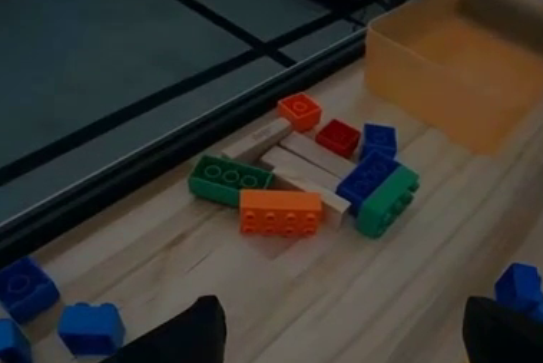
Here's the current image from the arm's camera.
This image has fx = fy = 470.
longest dimension the orange brick at (280, 211)
[millimeters] Format: JSON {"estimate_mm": 65}
Please work out how wide the orange brick at (280, 211) is. [millimeters] Format: JSON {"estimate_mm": 35}
i need the depth for the green brick at (222, 175)
[millimeters] Format: JSON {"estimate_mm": 401}
In three-dimensional space, how far apart are the green brick at (222, 175) and the orange brick at (280, 211) in millimeters? Format: JSON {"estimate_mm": 73}
For this image, determine the depth of the orange brick at (280, 211). [millimeters] Format: JSON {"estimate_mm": 363}
